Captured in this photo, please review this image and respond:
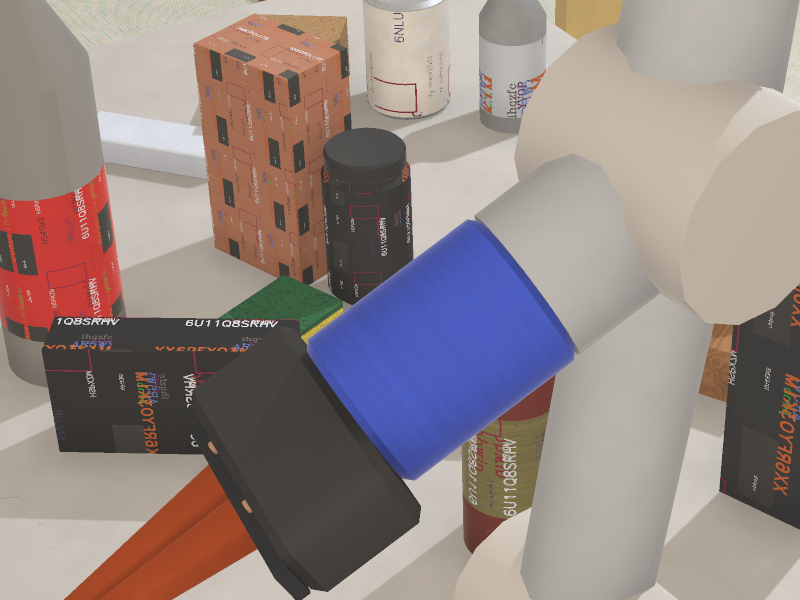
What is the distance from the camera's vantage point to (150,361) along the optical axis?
3.901 ft

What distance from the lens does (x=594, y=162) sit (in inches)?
25.53

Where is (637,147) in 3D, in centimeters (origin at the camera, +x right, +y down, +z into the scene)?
(8.2, -5.3, 63.6)

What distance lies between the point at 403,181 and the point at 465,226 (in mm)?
659

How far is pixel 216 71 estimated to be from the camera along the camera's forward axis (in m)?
1.337

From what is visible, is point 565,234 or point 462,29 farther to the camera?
point 462,29

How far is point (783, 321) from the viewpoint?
3.544ft

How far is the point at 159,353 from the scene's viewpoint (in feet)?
3.887

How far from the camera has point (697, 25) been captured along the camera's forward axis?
64.3 cm

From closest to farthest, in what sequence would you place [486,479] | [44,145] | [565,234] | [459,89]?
1. [565,234]
2. [486,479]
3. [44,145]
4. [459,89]

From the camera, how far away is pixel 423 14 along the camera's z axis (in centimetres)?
154.4

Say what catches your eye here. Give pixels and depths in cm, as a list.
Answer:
- jar (365, 210): 131.2 cm
- block (152, 144): 153.5 cm

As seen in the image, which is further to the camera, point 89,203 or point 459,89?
point 459,89

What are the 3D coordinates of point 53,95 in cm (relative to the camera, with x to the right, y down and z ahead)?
(-22.2, -13.1, 117.6)

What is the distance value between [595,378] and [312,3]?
42.68 inches

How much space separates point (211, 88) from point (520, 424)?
419 mm

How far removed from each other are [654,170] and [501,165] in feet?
2.975

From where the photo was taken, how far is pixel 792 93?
3.433 meters
